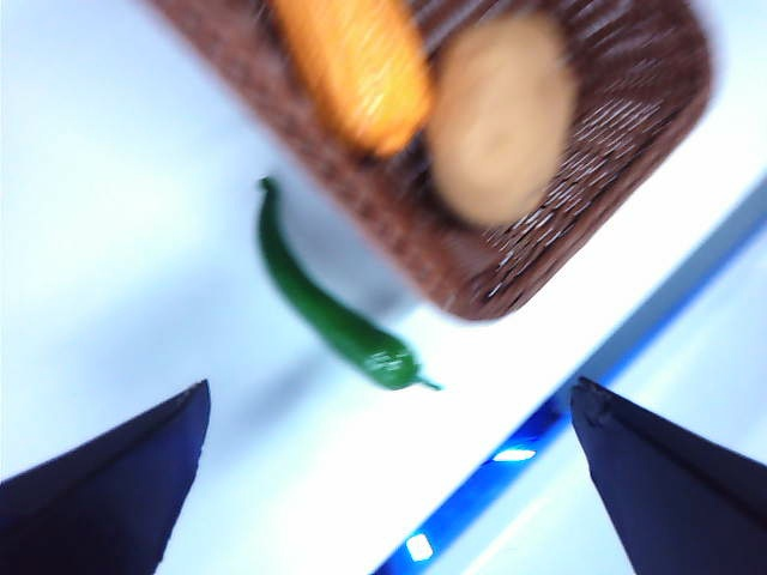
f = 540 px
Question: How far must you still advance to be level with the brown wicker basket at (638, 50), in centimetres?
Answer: 23.1 centimetres

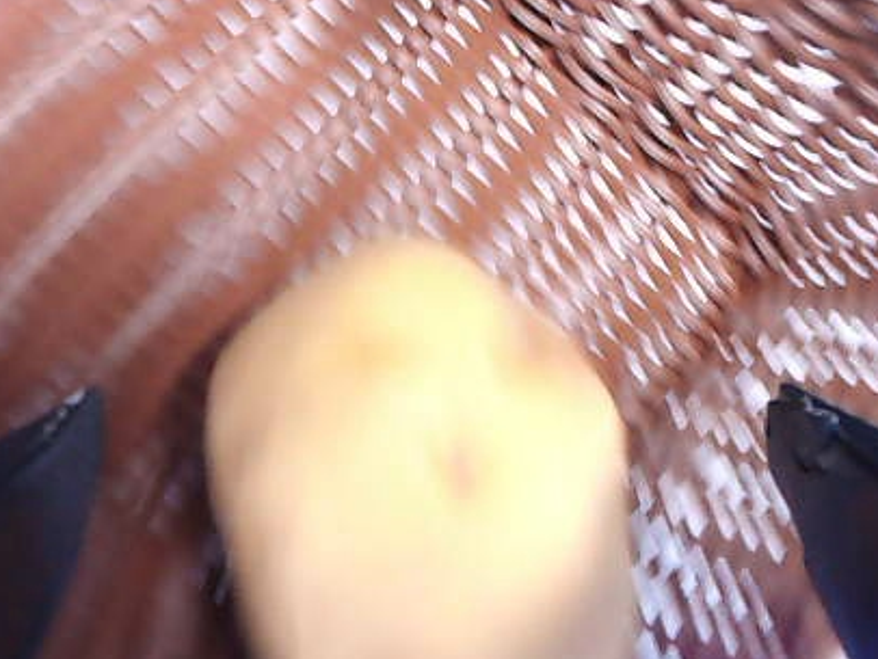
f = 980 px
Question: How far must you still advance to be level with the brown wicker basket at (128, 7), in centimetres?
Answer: 9.1 centimetres

